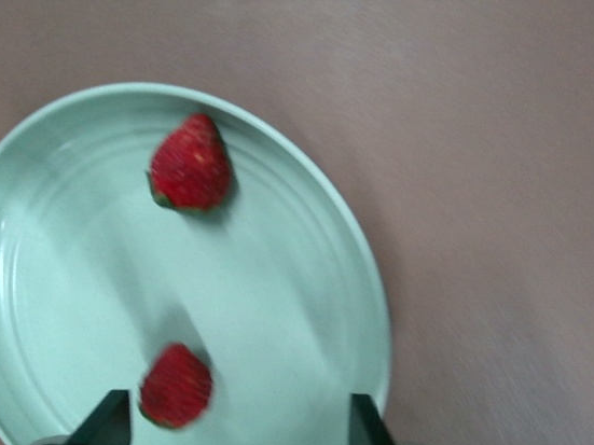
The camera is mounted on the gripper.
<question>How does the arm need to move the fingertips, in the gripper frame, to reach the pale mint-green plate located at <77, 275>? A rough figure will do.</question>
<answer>It's 3 inches to the left, 2 inches up and 2 inches forward.</answer>
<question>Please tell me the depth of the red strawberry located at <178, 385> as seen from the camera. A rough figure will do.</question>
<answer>Close to 7 inches.</answer>
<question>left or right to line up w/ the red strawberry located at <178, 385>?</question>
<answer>From what I can see, left.</answer>
